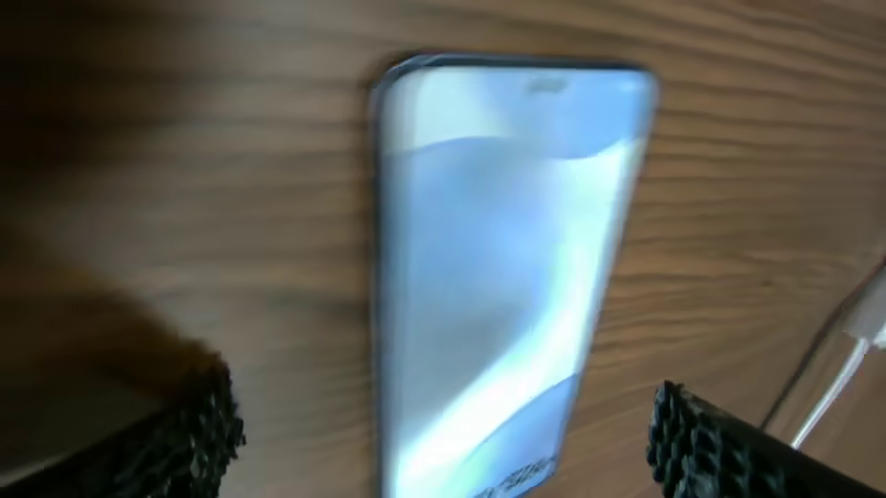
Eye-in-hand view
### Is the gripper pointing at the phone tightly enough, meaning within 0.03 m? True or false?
False.

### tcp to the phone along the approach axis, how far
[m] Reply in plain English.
Along where the gripper points, the separation between its tips and the phone is 0.030 m.

